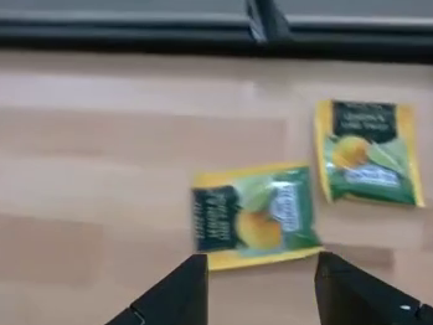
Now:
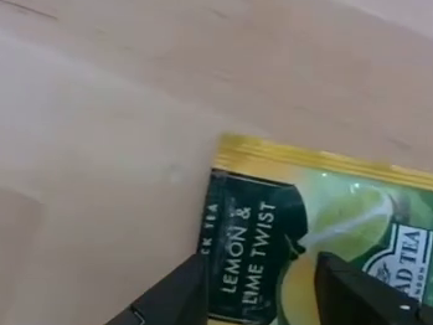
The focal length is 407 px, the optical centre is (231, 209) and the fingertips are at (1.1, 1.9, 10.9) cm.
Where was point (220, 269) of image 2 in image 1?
[206, 227]
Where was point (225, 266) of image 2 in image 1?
[208, 225]
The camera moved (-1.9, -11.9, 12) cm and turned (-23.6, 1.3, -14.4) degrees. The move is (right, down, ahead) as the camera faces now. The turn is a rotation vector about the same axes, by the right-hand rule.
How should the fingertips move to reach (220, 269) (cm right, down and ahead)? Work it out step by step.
In image 1: (206, 227)
Lens distortion: small
With the camera's turn undone = (206, 227) rotated by (23.6, -1.3, 14.4) degrees = (213, 45)
Shift in y = 45 - 269 = -224 px
Pixels from centre = 45 - 209 = -164 px
Depth = (focal length * move down - pixels from centre * move ahead) / shift = (407 * (-11.9) - (-164) * 12) / (-224) = (-4843.3 - (-1968)) / (-224) = -2875.3 / (-224) = 12.8 cm
Right of the camera = (x - centre x) * depth / focal length = (220 - 231) * 12.8 / 407 = -0.3 cm
Down from the camera = (y - centre y) * depth / focal length = (269 - 209) * 12.8 / 407 = 1.9 cm
From the fingertips = (right, down, depth) - fingertips = (-0.3, 1.9, 12.8) - (1.1, 1.9, 10.9) = (-1.4, 0.0, 1.9) cm
Between the fingers? no
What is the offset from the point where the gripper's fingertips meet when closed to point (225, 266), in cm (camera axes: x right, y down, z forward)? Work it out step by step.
In image 1: (208, 225)
Lens distortion: small
With the camera's turn undone = (208, 225) rotated by (23.6, -1.3, 14.4) degrees = (215, 43)
Shift in y = 43 - 266 = -223 px
Pixels from centre = 43 - 209 = -166 px
Depth = (focal length * move down - pixels from centre * move ahead) / shift = (407 * (-11.9) - (-166) * 12) / (-223) = (-4843.3 - (-1992)) / (-223) = -2851.3 / (-223) = 12.8 cm
Right of the camera = (x - centre x) * depth / focal length = (225 - 231) * 12.8 / 407 = -0.2 cm
Down from the camera = (y - centre y) * depth / focal length = (266 - 209) * 12.8 / 407 = 1.8 cm
From the fingertips = (right, down, depth) - fingertips = (-0.2, 1.8, 12.8) - (1.1, 1.9, 10.9) = (-1.3, -0.1, 1.9) cm
Between the fingers? no
